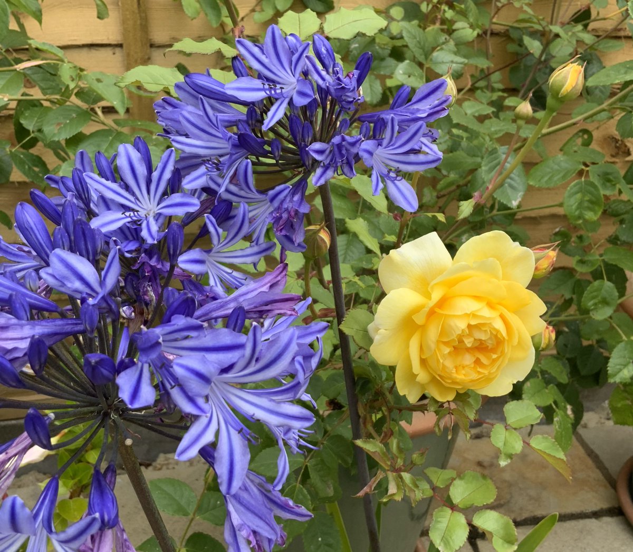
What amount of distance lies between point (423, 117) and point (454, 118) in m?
0.46

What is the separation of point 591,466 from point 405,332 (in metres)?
1.21

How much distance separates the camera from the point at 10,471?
1.13ft

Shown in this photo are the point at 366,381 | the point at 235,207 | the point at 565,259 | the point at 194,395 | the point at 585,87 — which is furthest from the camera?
the point at 565,259

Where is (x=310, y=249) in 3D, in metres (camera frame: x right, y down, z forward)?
(0.00, -0.02, 0.47)

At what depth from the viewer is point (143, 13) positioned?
1.07 meters

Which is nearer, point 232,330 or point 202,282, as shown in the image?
point 232,330

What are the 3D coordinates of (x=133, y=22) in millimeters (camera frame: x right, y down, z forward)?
(-350, -484, 1068)

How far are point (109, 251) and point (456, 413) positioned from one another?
325 mm

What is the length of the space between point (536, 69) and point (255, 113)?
0.95 m

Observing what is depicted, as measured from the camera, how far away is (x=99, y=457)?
35 cm

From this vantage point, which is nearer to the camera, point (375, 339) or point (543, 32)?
point (375, 339)

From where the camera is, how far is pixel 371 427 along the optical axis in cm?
56

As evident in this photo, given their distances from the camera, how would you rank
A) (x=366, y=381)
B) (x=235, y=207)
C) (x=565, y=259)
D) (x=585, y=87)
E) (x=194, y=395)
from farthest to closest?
(x=565, y=259), (x=585, y=87), (x=366, y=381), (x=235, y=207), (x=194, y=395)

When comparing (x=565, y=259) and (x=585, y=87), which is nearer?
(x=585, y=87)

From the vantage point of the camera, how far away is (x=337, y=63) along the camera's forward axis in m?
0.44

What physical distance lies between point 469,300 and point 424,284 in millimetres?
41

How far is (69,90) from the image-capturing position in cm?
80

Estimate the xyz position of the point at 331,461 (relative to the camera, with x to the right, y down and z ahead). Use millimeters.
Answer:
(16, 205, 618)

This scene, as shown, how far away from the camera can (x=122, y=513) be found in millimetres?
1322

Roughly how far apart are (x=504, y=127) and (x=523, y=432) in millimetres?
896

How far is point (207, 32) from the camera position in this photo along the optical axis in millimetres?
1111

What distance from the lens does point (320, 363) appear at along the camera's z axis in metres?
0.70
